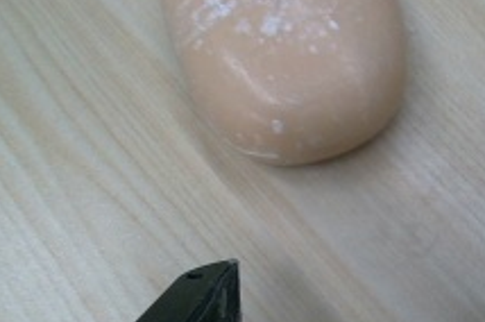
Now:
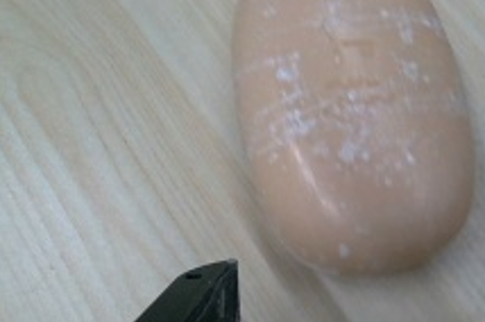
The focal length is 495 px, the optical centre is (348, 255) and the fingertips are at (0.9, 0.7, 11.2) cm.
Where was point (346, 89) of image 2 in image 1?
out of view
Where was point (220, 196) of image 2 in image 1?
[161, 112]
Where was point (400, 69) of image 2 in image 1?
out of view
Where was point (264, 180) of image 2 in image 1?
[192, 70]
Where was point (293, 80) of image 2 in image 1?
out of view
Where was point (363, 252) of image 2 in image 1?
[297, 125]
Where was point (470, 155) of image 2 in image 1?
[398, 25]
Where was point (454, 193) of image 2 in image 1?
[383, 57]
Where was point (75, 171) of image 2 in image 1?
[16, 107]
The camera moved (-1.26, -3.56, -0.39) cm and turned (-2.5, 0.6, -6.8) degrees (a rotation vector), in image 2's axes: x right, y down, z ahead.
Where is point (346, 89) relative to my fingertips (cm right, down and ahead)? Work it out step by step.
In image 1: out of view, so can't triangulate
Depth by eye ≈ 11.7 cm
Right of the camera = (x − centre x) × depth / focal length = (346 − 348) × 11.7 / 495 = 0.0 cm
Down from the camera = (y − centre y) × depth / focal length = (89 − 255) × 11.7 / 495 = -3.9 cm
Offset = (right, down, depth) − fingertips = (0.0, -3.9, 11.7) − (0.9, 0.7, 11.2) = (-0.9, -4.6, 0.5) cm
Between the fingers? no
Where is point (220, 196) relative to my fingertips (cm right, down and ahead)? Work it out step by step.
In image 1: (161, 112)
Lens distortion: small
With the camera's turn undone = (161, 112) rotated by (2.5, -0.6, 6.8) degrees = (172, 66)
Disparity in y = 66 − 196 = -130 px
Pixels from centre = 66 − 255 = -189 px
Depth = (focal length × move down − pixels from centre × move ahead) / disparity = (495 × (-3.56) − (-189) × (-0.39)) / (-130) = (-1762.2 − 73.71) / (-130) = -1835.91 / (-130) = 14.1 cm
Right of the camera = (x − centre x) × depth / focal length = (220 − 348) × 14.1 / 495 = -3.6 cm
Down from the camera = (y − centre y) × depth / focal length = (196 − 255) × 14.1 / 495 = -1.7 cm
Offset = (right, down, depth) − fingertips = (-3.6, -1.7, 14.1) − (0.9, 0.7, 11.2) = (-4.5, -2.4, 2.9) cm
Between the fingers? no
